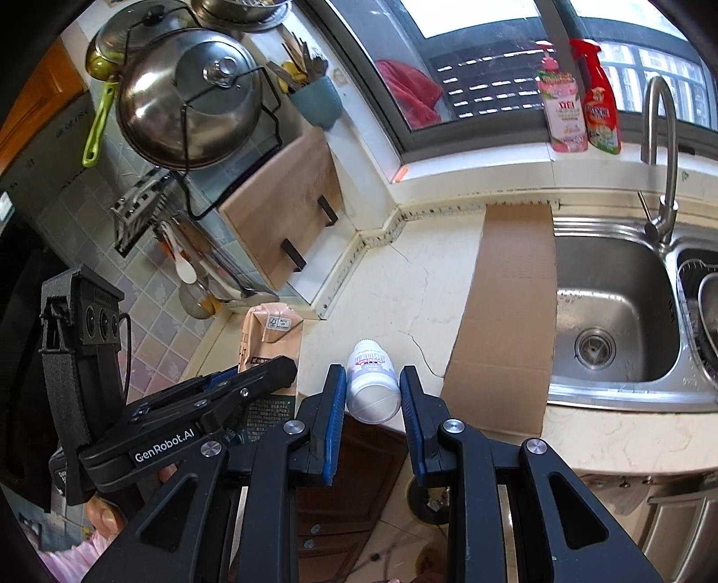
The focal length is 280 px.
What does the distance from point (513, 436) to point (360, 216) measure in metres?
0.670

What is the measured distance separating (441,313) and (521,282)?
16.9 cm

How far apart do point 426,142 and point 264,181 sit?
0.562 metres

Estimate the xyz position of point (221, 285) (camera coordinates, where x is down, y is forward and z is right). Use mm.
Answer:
(-66, 749, -417)

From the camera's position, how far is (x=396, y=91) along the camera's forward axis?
676 millimetres

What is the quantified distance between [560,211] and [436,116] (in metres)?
0.466

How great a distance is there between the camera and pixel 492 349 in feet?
1.391

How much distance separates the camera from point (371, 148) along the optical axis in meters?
0.711

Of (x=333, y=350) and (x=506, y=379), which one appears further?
(x=333, y=350)

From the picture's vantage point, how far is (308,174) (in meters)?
0.580

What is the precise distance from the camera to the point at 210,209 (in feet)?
1.570

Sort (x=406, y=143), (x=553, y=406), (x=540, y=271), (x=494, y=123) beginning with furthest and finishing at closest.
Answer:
(x=406, y=143) > (x=494, y=123) > (x=540, y=271) > (x=553, y=406)

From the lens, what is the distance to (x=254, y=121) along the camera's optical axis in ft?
1.641

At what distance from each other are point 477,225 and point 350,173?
13.65 inches

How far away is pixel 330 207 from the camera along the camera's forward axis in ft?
2.235

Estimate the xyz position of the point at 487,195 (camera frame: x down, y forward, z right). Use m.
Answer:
(-0.292, 0.642, 0.320)

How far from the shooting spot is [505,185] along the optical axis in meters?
0.615

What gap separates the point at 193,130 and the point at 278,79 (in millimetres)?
232

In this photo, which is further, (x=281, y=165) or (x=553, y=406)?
(x=281, y=165)

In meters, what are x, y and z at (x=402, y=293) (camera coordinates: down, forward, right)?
(-0.032, 0.627, 0.086)

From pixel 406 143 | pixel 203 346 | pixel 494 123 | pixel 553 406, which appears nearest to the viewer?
pixel 553 406

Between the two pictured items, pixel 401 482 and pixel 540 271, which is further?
pixel 401 482

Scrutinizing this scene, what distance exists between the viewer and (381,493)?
95.4 centimetres
